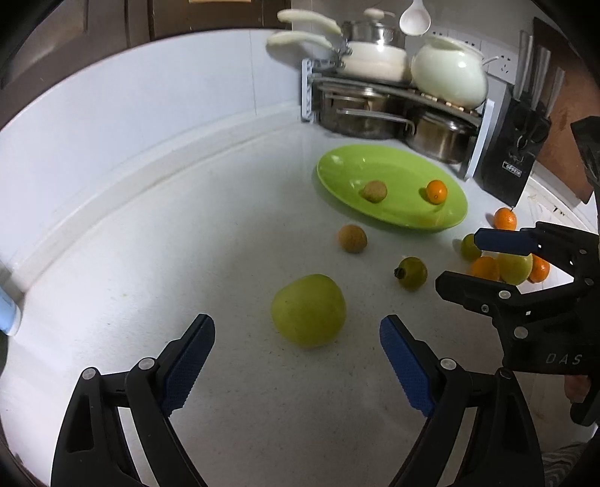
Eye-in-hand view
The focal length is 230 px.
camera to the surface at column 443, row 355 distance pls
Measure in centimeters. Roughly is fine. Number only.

15

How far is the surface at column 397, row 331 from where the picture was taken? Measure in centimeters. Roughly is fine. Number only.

9

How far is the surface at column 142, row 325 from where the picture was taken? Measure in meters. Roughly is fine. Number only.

0.17

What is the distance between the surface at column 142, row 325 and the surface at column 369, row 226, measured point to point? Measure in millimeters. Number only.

252

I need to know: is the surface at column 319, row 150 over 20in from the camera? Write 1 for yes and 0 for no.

0

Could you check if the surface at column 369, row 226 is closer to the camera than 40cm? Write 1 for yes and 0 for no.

1

